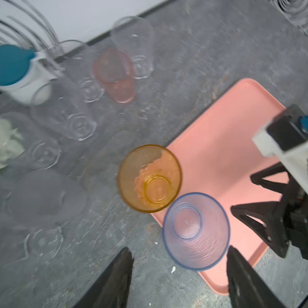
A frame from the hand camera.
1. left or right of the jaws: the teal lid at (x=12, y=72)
left
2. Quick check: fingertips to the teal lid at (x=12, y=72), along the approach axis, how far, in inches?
11.7
